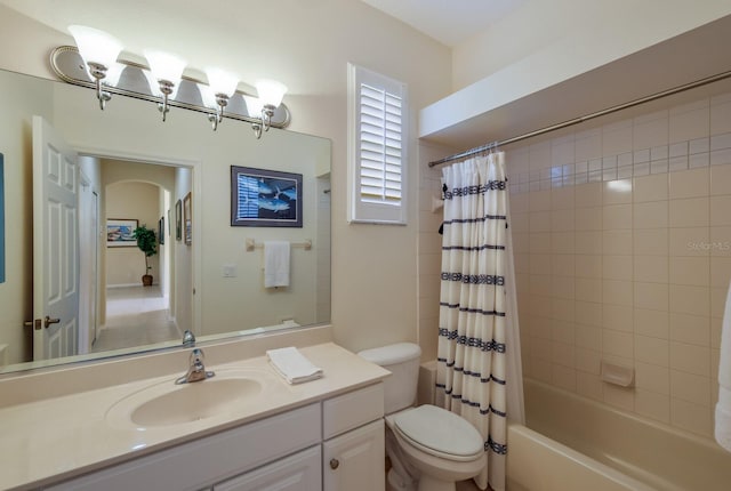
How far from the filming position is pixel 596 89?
1.44 m

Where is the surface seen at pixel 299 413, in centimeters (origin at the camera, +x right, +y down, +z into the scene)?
(-23, 58, 107)

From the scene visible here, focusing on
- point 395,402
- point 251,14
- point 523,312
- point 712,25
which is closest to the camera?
point 712,25

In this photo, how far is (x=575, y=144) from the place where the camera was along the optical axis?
80.5 inches

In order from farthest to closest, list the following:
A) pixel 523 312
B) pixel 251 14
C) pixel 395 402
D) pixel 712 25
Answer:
pixel 523 312, pixel 395 402, pixel 251 14, pixel 712 25

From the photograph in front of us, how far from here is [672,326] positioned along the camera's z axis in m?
1.67

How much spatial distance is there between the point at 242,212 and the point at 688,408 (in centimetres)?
249

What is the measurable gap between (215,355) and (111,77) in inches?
47.2

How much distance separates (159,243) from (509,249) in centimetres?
174

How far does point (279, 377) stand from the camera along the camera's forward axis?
1260mm

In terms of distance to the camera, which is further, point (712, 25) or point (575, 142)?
point (575, 142)

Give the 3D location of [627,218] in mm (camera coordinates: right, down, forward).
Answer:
(1541, -158, 1819)

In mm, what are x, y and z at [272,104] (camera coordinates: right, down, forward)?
(-447, -678, 1486)

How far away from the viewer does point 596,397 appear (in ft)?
6.36

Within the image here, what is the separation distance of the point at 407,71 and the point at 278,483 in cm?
227

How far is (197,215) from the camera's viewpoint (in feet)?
4.69

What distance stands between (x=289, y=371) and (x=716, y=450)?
2056 millimetres

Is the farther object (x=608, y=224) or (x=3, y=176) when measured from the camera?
(x=608, y=224)

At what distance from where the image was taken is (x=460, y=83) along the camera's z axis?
227 centimetres

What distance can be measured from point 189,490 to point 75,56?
153 cm

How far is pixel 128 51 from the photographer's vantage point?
1.24m

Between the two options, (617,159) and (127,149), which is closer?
(127,149)

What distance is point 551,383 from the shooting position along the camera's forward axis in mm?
2168
